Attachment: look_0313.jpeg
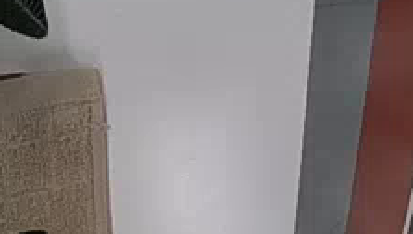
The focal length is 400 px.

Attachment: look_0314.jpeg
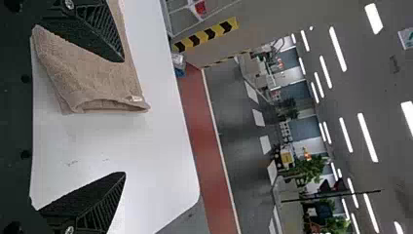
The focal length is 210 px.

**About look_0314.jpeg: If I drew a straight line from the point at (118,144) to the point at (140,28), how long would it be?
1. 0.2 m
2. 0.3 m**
2

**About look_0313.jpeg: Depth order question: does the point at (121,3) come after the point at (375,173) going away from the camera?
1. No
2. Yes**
1

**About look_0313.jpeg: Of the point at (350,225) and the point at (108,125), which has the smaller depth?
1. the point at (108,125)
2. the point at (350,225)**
1

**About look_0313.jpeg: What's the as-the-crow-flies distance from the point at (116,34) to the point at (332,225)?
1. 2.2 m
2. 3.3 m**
1

